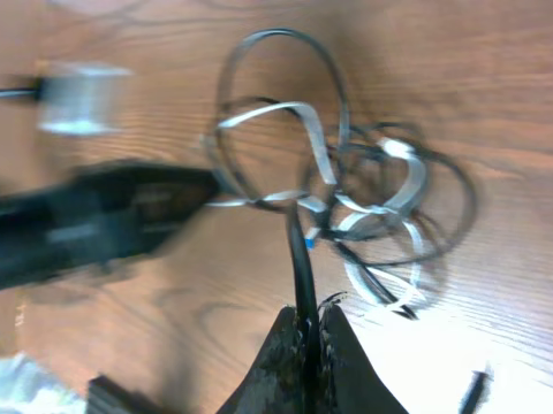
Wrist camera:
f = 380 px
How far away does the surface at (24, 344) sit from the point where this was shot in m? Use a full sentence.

In this image, the depth of the surface at (24, 344) is roughly 0.890m.

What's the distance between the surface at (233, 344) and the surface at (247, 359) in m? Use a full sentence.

The straight-line distance between the surface at (233, 344) and the surface at (247, 359) is 0.028m.

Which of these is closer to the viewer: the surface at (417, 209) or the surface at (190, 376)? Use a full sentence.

Of the surface at (417, 209) and the surface at (190, 376), the camera is closer to the surface at (417, 209).

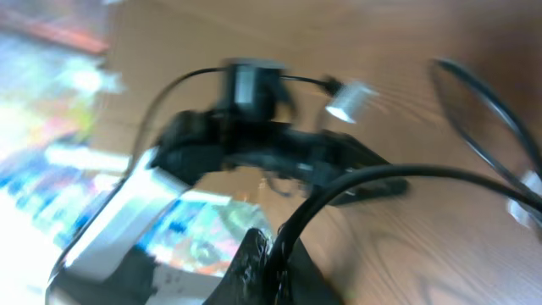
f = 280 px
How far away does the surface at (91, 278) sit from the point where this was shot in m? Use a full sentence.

In this image, the depth of the surface at (91, 278) is roughly 0.334m.

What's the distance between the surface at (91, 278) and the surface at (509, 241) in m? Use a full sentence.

The straight-line distance between the surface at (91, 278) and the surface at (509, 241) is 0.492m.

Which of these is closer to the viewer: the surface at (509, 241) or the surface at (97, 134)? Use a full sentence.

Of the surface at (509, 241) and the surface at (97, 134), the camera is closer to the surface at (509, 241).

